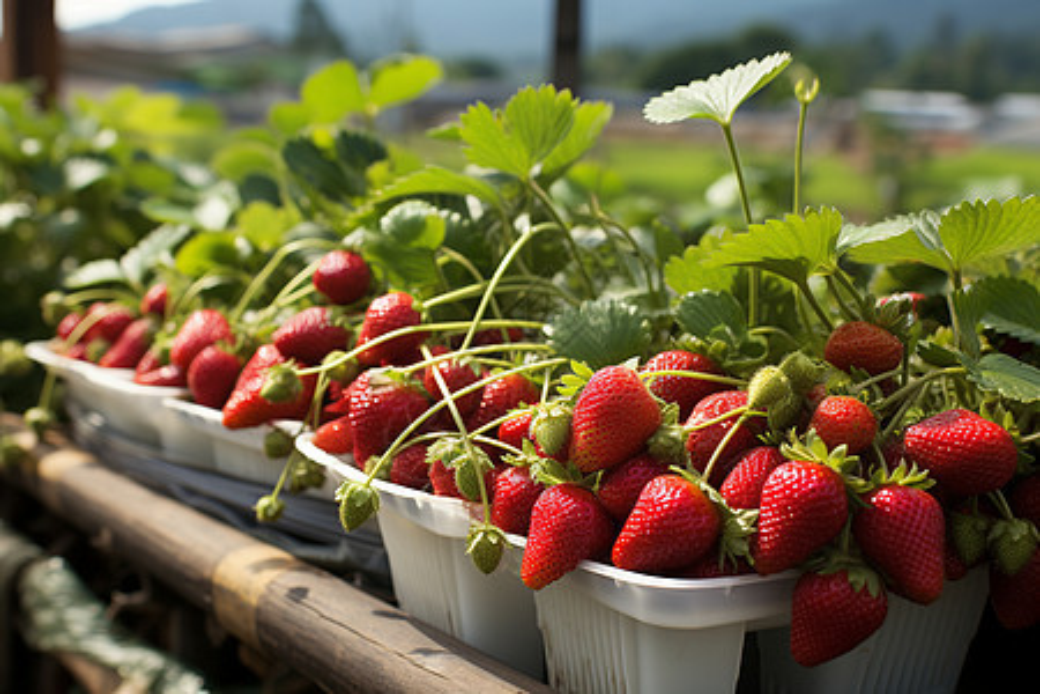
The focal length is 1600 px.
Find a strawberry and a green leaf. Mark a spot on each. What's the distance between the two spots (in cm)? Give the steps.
Strawberry: pixel (904, 540), depth ≈ 54.0 cm
Green leaf: pixel (786, 246), depth ≈ 58.5 cm
Difference in the image plane ≈ 10.7 cm
Depth difference = 58.5 − 54.0 = 4.5 cm
Straight-line distance = √(difference in the image plane² + depth difference²) = √(10.7² + 4.5²) = 11.6 cm
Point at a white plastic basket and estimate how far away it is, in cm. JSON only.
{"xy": [449, 570], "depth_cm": 65.1}
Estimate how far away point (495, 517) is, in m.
0.595
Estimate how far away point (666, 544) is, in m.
0.545
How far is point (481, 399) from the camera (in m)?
0.651
